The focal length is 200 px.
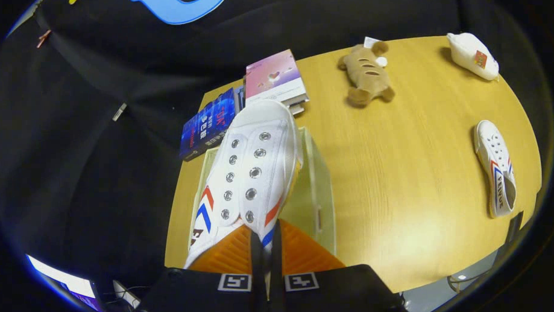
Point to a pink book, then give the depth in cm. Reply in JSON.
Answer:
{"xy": [274, 77], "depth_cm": 48.3}

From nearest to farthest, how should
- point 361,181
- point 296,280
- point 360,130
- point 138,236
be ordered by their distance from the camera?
1. point 296,280
2. point 361,181
3. point 360,130
4. point 138,236

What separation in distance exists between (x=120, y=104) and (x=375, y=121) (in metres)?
1.057

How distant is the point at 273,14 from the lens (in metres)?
0.491

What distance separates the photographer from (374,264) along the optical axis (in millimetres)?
274

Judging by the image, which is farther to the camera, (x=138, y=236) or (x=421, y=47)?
(x=138, y=236)

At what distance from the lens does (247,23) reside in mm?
522

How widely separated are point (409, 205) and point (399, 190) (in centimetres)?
4.0

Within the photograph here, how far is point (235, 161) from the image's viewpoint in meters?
0.154

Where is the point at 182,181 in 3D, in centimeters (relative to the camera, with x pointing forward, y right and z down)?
(62.0, -32.0, 10.4)

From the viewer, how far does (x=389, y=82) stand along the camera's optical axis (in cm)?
39.8

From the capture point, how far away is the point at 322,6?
0.455 metres

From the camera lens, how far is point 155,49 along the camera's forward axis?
562mm

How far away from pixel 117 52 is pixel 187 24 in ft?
1.194

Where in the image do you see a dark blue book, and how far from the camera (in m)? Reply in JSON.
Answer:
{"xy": [205, 126], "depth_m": 0.590}

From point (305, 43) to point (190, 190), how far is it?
2.326 ft

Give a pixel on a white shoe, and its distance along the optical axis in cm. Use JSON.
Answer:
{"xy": [248, 177], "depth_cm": 14.3}

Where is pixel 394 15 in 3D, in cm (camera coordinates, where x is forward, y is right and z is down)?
(44.5, 45.0, -57.6)

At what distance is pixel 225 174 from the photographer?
0.499ft

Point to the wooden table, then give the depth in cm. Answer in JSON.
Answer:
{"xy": [407, 206], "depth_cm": 30.1}

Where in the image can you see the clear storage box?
[320,183]

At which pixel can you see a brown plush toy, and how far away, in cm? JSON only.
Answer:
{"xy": [366, 76], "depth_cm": 40.6}

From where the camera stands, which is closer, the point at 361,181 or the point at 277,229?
the point at 277,229
